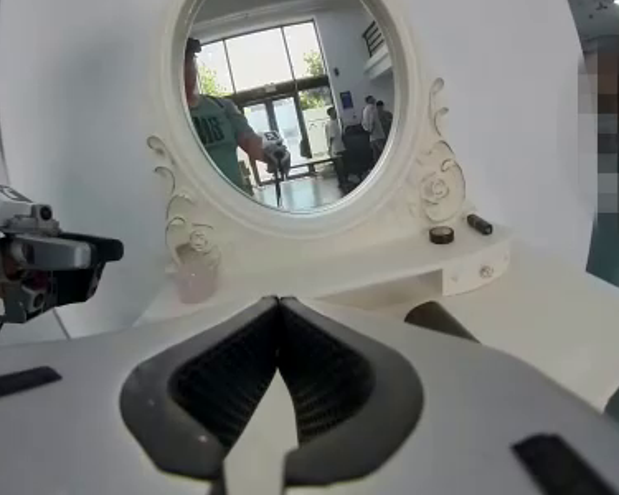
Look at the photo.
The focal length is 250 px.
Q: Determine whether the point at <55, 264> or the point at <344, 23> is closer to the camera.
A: point at <55, 264>
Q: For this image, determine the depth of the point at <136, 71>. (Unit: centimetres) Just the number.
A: 34.3
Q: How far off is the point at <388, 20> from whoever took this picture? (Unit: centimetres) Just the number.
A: 35.9
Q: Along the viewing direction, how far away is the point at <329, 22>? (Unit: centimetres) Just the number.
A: 37.6
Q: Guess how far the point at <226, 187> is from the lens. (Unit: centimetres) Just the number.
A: 45.7
